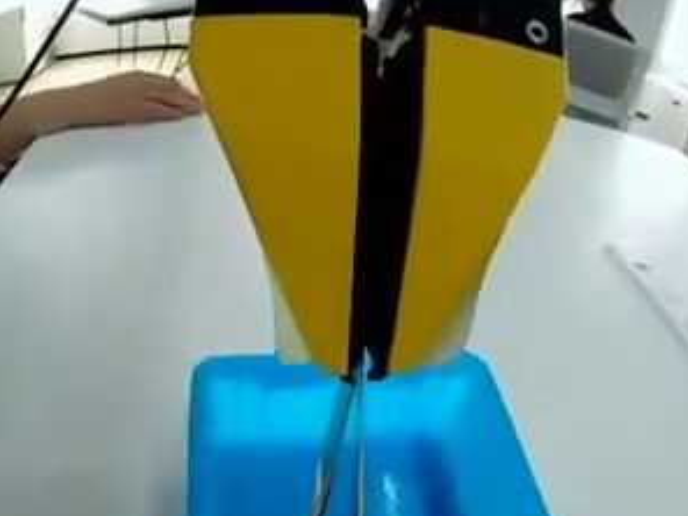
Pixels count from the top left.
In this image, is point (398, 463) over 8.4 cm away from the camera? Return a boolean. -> True
